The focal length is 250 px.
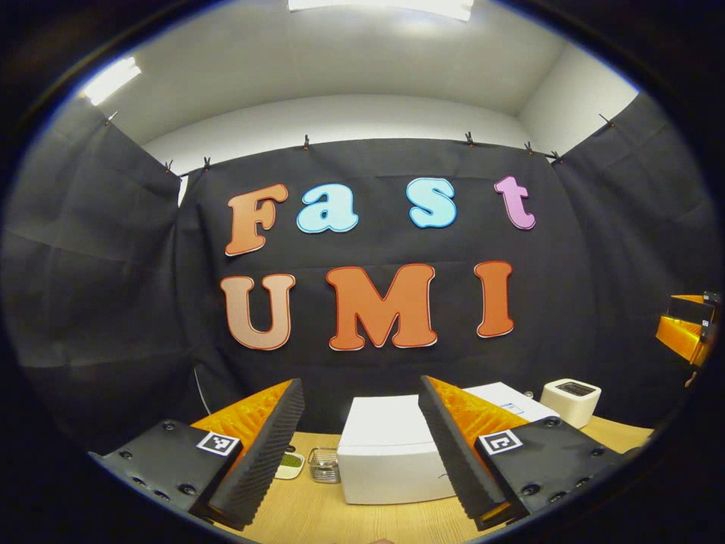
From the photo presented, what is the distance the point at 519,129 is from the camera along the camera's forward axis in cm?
139.3

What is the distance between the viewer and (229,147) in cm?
152.3

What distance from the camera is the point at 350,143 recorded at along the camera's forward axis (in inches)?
37.01

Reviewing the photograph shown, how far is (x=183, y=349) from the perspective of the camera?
0.73m

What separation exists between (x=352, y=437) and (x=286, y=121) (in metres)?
2.29

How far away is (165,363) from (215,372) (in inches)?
8.80

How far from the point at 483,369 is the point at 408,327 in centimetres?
33.9

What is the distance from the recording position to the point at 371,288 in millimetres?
744

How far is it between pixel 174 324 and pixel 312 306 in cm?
59.4

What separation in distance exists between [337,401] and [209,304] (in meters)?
0.63

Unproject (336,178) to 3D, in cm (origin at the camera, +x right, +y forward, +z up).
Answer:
(-10.0, 87.6, 41.4)

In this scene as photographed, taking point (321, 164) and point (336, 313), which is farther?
point (321, 164)

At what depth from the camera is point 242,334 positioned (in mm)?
745

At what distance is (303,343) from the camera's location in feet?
2.39

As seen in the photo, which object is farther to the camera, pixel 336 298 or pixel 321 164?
pixel 321 164

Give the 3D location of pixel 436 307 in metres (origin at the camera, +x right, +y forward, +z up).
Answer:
(0.234, 0.733, -0.129)

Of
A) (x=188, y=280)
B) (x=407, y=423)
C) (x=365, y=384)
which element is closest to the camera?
(x=407, y=423)

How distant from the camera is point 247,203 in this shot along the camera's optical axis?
2.807 feet

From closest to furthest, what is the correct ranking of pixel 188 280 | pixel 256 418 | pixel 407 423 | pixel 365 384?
pixel 256 418 < pixel 407 423 < pixel 365 384 < pixel 188 280

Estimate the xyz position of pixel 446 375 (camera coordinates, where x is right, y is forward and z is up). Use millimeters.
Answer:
(285, 708, -391)

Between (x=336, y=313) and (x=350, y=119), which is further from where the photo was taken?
(x=350, y=119)

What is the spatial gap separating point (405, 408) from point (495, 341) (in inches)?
17.61

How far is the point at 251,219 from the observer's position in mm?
831
